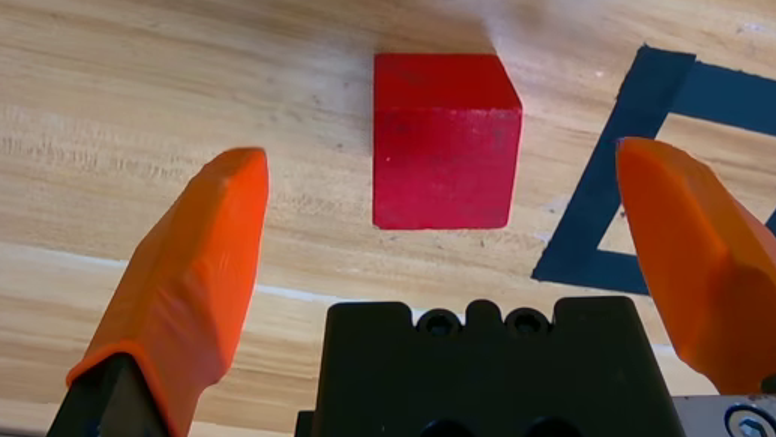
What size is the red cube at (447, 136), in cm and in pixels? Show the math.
Physical size ≈ 5.4 cm
Opposite edges: (447, 54), (447, 229)
Size in the image = 229 − 54 = 175 px
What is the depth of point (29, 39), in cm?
18.2
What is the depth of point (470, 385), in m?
0.068
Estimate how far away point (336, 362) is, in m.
0.071
